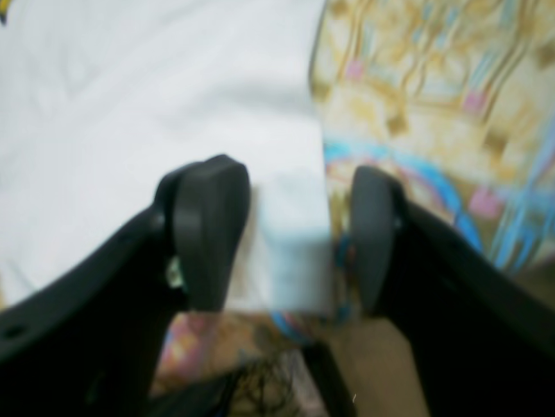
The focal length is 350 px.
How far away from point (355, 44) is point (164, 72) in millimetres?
83

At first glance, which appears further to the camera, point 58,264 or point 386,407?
point 386,407

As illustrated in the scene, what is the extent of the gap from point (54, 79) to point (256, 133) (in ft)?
0.36

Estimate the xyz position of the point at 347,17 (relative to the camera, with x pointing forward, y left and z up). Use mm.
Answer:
(133, -26, 72)

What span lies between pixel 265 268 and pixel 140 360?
7.3 centimetres

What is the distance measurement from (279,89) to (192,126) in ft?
0.14

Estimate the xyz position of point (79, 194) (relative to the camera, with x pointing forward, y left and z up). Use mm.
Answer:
(173, 97, 7)

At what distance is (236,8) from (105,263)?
0.394 feet

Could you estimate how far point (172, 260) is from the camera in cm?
8.8

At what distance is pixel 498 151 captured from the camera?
0.396ft

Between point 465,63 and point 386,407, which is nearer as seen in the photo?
point 465,63

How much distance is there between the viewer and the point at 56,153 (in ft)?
0.58

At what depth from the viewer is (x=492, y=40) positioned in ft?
0.39

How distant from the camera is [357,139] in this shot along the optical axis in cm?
13.4

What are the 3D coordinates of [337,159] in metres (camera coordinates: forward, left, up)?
(0.136, -0.023, 0.019)

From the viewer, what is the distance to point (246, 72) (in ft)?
0.48

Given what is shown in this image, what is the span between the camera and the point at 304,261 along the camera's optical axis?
0.463 feet

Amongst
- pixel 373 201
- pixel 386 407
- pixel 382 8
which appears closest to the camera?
pixel 373 201

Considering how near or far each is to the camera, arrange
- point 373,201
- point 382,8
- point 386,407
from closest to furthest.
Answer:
point 373,201, point 382,8, point 386,407

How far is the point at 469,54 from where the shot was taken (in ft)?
0.40

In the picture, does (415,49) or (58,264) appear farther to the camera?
(58,264)

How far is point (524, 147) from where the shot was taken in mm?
118

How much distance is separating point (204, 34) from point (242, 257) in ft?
0.31
